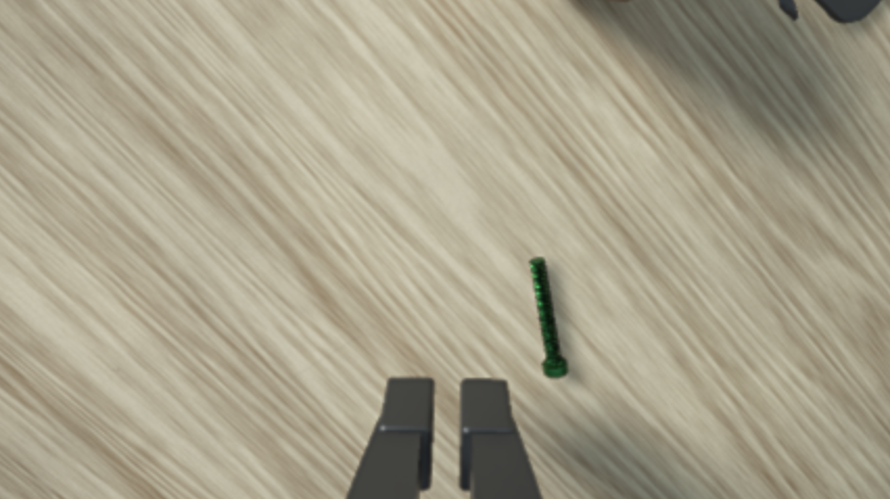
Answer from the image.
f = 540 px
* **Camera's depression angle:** 74 deg
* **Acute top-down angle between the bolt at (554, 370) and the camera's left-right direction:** 79 deg
